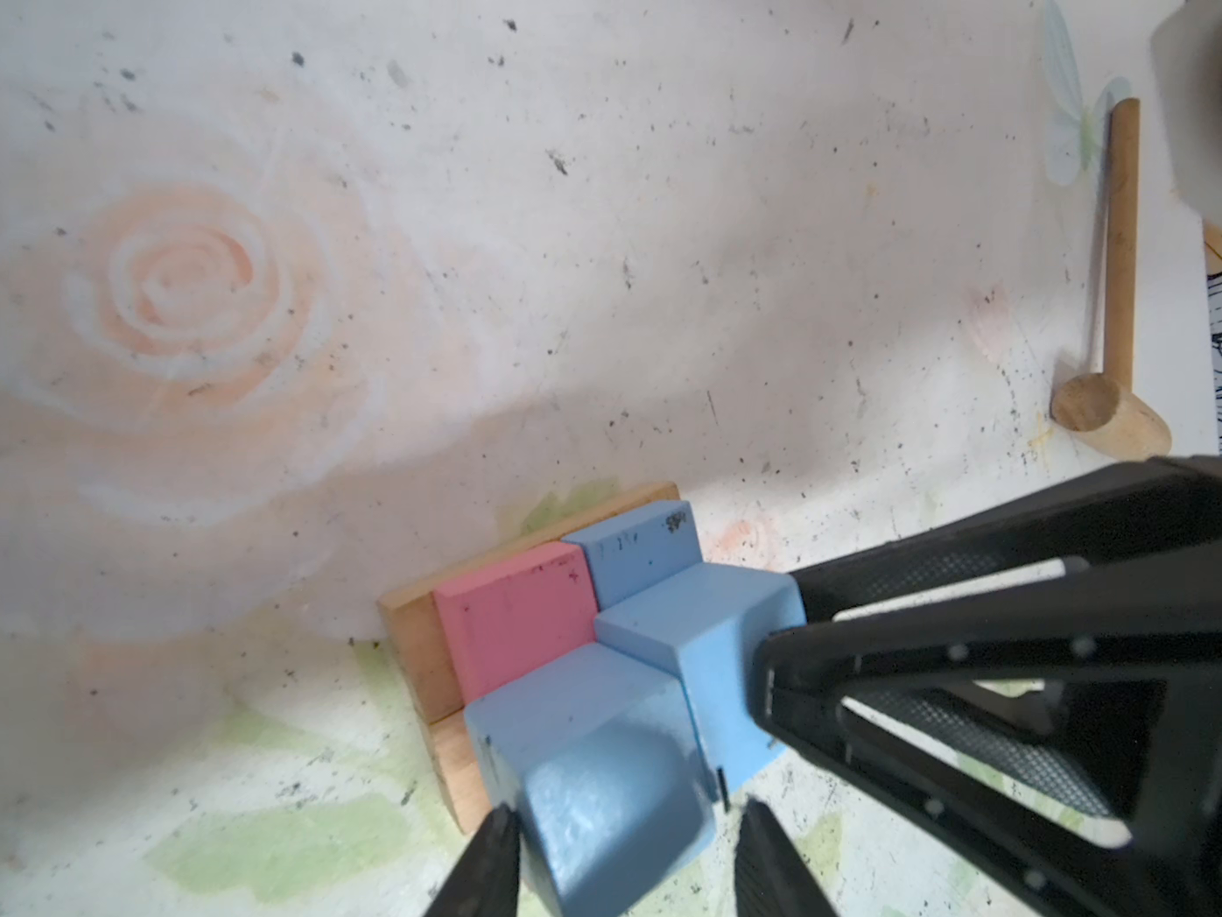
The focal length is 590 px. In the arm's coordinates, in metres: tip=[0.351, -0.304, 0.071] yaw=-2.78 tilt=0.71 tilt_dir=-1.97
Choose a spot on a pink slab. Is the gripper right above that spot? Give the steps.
Pink slab: pixel (516, 610)
Going straight down, the gripper lands at: (626, 847)
Gap right in the image ~ -0.008 m
Gap up in the image ~ 0.032 m
Image right, in the arm's axes = (cos(yaw), sin(yaw)) = (cos(-2.78), sin(-2.78)) = (-0.935, -0.354)
Image up, in the arm's axes = (-sin(yaw), cos(yaw)) = (0.354, -0.935)
Move = gap right * image right + gap up * image up = -0.008 * (-0.935, -0.354) + 0.032 * (0.354, -0.935) = (0.019, -0.027) m
Goal = tip + move = (0.351, -0.304) + (0.019, -0.027) = (0.370, -0.331) m
Length of the move = sqrt(0.019**2 + (-0.027)**2) = 0.033 m
Lined up (within 0.02 m)? 0.033 >= 0.02, so no
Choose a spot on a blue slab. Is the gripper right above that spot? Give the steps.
Blue slab: pixel (586, 746)
Going straight down, the gripper lands at: (626, 847)
Gap right in the image ~ -0.008 m
Gap up in the image ~ 0.017 m
Image right, in the arm's axes = (cos(yaw), sin(yaw)) = (cos(-2.78), sin(-2.78)) = (-0.935, -0.354)
Image up, in the arm's axes = (-sin(yaw), cos(yaw)) = (0.354, -0.935)
Move = gap right * image right + gap up * image up = -0.008 * (-0.935, -0.354) + 0.017 * (0.354, -0.935) = (0.013, -0.013) m
Goal = tip + move = (0.351, -0.304) + (0.013, -0.013) = (0.364, -0.317) m
Length of the move = sqrt(0.013**2 + (-0.013)**2) = 0.018 m
Lined up (within 0.02 m)? 0.018 < 0.02, so yes
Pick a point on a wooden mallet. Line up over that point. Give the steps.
Wooden mallet: pixel (1099, 410)
Going straight down, the gripper lands at: (626, 847)
Gap right in the image ~ 0.276 m
Gap up in the image ~ 0.096 m
Image right, in the arm's axes = (cos(yaw), sin(yaw)) = (cos(-2.78), sin(-2.78)) = (-0.935, -0.354)
Image up, in the arm's axes = (-sin(yaw), cos(yaw)) = (0.354, -0.935)
Move = gap right * image right + gap up * image up = 0.276 * (-0.935, -0.354) + 0.096 * (0.354, -0.935) = (-0.224, -0.187) m
Goal = tip + move = (0.351, -0.304) + (-0.224, -0.187) = (0.127, -0.491) m
Length of the move = sqrt((-0.224)**2 + (-0.187)**2) = 0.292 m
Lined up before the move (within 0.02 m)? 0.292 >= 0.02, so no
